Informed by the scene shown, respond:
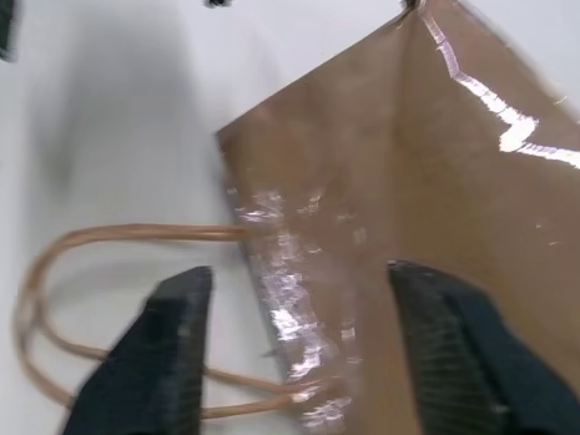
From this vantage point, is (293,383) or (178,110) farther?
(178,110)

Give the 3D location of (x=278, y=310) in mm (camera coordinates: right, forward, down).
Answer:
(-4, 164, 31)

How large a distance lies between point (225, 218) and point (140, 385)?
0.453 feet

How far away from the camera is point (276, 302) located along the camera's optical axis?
0.544 feet

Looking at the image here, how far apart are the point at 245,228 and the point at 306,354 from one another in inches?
2.14

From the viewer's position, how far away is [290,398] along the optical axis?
0.152 metres

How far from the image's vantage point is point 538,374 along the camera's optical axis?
67mm

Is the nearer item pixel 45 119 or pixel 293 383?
pixel 293 383

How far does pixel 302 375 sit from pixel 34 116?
16.3 centimetres

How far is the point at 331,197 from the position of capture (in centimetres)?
18.3

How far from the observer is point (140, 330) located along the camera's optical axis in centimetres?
7.3

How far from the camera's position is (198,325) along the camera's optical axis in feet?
0.263

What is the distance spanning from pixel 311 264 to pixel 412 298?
84 mm

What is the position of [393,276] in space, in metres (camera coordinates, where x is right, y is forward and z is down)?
(0.021, 0.102, 0.012)

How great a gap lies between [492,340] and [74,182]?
175 millimetres

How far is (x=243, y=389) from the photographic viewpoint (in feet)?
0.517

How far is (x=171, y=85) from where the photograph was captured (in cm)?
24.5

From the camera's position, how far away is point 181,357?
6.9 cm

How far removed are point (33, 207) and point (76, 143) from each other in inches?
1.48

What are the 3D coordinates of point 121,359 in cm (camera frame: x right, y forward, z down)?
(-2.4, 6.7, 2.0)
